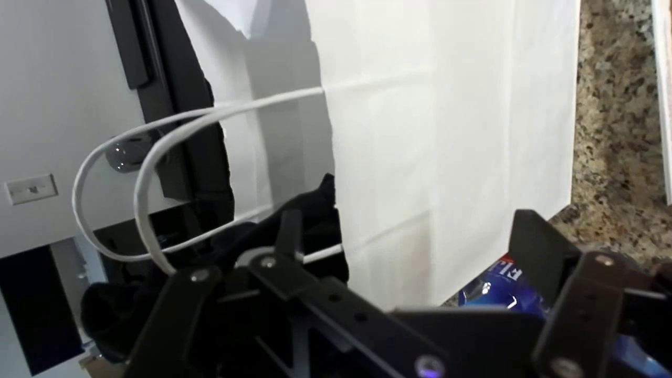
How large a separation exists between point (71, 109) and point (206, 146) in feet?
1.63

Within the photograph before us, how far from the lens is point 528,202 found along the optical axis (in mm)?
348

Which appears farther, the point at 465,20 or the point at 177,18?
the point at 177,18

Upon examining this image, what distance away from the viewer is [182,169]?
1291 mm

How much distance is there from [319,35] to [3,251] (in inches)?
57.55

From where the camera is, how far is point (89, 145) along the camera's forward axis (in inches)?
52.00

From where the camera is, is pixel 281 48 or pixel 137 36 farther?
pixel 137 36

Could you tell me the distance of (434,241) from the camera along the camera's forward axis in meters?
0.25

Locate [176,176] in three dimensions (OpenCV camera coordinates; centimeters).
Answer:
(-56.2, -4.5, 133.7)

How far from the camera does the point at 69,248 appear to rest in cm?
135.5

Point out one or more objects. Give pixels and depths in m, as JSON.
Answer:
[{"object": "blue bottle", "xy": [499, 286], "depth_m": 0.376}]

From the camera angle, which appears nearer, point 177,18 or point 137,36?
point 177,18

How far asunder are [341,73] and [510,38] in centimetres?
17.6

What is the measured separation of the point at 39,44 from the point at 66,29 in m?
0.10

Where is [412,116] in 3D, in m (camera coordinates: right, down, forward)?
(0.043, -0.042, 0.221)

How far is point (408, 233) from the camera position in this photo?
23.1cm

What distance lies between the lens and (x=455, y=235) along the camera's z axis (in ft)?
0.88

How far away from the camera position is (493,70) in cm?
27.7
